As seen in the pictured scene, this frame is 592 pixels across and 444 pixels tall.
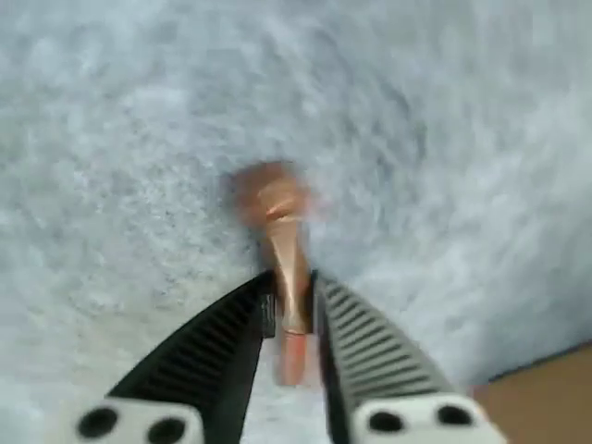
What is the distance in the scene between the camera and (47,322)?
12.2 cm

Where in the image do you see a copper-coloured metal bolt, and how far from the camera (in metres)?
(279, 232), 0.100 metres

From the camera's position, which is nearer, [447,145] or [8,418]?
[447,145]

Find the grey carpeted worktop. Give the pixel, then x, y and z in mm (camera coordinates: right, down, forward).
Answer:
(481, 139), at (38, -17, 86)

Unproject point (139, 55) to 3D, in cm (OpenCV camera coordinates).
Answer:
(-3.1, -3.3, 8.4)

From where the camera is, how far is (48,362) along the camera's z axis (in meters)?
0.13

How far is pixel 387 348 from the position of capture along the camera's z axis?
0.304 ft

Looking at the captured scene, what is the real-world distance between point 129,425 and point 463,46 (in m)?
0.09

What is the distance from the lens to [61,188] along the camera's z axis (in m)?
0.10

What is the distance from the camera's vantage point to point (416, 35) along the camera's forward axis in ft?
0.26

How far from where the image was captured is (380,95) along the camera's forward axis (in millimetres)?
83

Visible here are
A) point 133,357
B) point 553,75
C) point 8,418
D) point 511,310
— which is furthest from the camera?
point 8,418

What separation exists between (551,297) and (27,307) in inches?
5.53

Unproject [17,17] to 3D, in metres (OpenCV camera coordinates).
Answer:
(-0.055, -0.040, 0.082)

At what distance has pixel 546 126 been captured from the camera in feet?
0.27

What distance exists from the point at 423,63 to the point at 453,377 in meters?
0.09

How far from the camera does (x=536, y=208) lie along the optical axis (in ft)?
0.30

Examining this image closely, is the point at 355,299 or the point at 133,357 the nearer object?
the point at 355,299
